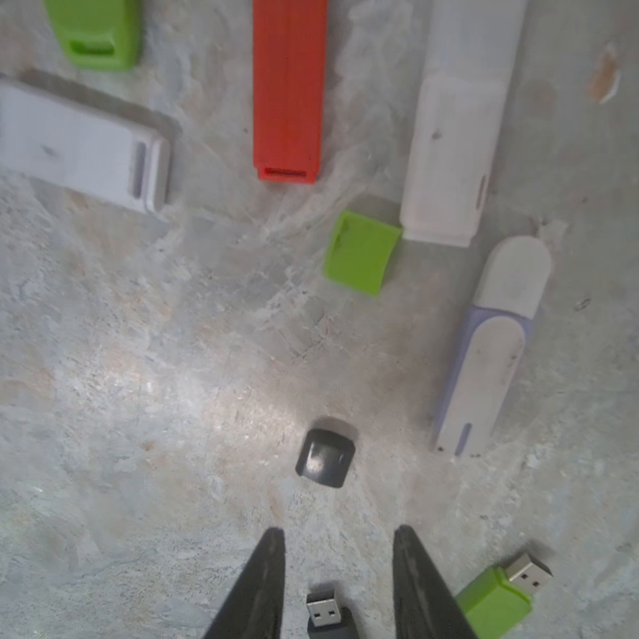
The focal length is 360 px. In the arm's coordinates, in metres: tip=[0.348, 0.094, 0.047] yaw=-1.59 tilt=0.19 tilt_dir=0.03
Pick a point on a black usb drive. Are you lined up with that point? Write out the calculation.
Black usb drive: at (329, 611)
Going straight down, the gripper lands at: (342, 468)
Offset right in the picture ~ -0.005 m
Offset up in the picture ~ -0.069 m
Picture right, in the arm's axes = (cos(yaw), sin(yaw)) = (cos(-1.59), sin(-1.59)) = (-0.019, -1.000)
Picture up, in the arm's axes = (-sin(yaw), cos(yaw)) = (1.000, -0.019)
Move = offset right * picture right + offset up * picture up = -0.005 * (-0.019, -1.000) + (-0.069) * (1.000, -0.019) = (-0.069, 0.006) m
Target = tip + move = (0.348, 0.094) + (-0.069, 0.006) = (0.279, 0.100) m
Length of the move = sqrt((-0.069)**2 + 0.006**2) = 0.069 m
Lined up (within 0.02 m)? 0.069 >= 0.02, so no
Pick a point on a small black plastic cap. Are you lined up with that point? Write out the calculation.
Small black plastic cap: at (325, 458)
Going straight down, the gripper lands at: (342, 468)
Offset right in the picture ~ -0.006 m
Offset up in the picture ~ 0.004 m
Picture right, in the arm's axes = (cos(yaw), sin(yaw)) = (cos(-1.59), sin(-1.59)) = (-0.019, -1.000)
Picture up, in the arm's axes = (-sin(yaw), cos(yaw)) = (1.000, -0.019)
Move = offset right * picture right + offset up * picture up = -0.006 * (-0.019, -1.000) + 0.004 * (1.000, -0.019) = (0.004, 0.006) m
Target = tip + move = (0.348, 0.094) + (0.004, 0.006) = (0.352, 0.100) m
Length of the move = sqrt(0.004**2 + 0.006**2) = 0.007 m
Lined up (within 0.02 m)? 0.007 < 0.02, so yes
